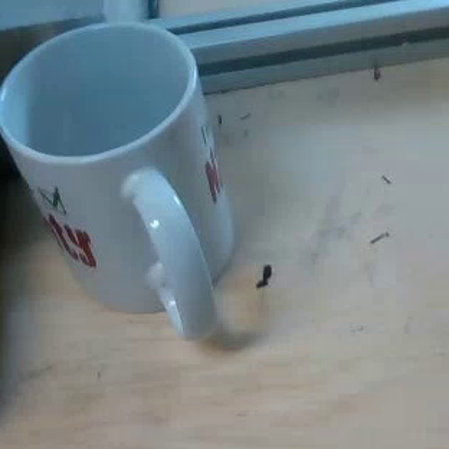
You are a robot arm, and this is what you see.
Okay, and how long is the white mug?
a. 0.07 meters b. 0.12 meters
b
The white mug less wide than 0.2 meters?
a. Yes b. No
a
